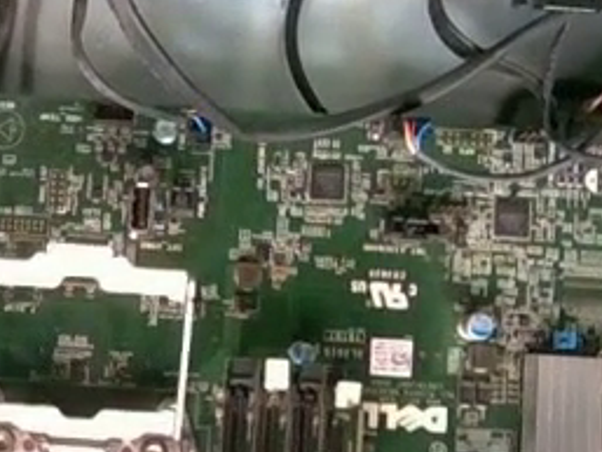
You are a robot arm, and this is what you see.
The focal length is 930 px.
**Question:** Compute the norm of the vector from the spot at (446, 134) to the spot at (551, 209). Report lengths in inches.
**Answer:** Estimated: 1.6in.

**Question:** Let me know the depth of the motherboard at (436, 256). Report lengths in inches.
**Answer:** It's about 11.9in away.

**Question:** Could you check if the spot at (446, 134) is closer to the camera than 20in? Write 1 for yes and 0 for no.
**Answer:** 1

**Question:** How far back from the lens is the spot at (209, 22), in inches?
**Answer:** The spot at (209, 22) sits about 12.2in away.

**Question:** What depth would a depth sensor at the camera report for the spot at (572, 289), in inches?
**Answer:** It's about 12.1in away.

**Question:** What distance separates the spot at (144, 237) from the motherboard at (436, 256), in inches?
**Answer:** About 3.6in.

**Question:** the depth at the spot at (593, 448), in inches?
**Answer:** Somewhere near 11.4in.

